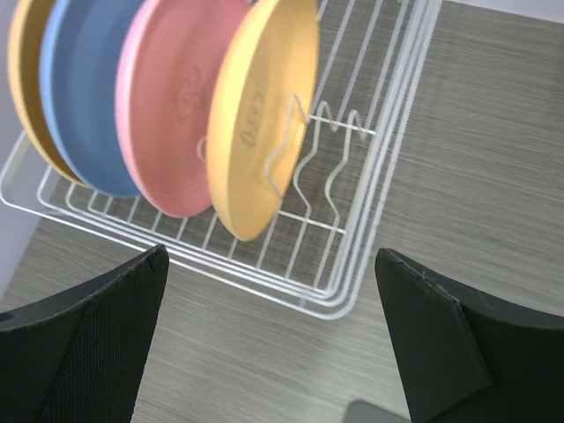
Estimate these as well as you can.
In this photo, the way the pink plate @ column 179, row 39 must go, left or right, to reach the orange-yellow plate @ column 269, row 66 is right.
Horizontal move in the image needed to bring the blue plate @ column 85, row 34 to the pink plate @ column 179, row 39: right.
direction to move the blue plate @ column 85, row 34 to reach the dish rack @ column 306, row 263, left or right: right
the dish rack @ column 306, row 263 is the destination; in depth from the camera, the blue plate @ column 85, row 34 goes farther
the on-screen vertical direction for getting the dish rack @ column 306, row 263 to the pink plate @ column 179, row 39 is up
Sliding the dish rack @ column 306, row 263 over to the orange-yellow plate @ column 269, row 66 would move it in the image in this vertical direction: up.
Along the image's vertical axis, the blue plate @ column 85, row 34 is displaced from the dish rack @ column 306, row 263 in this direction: up.
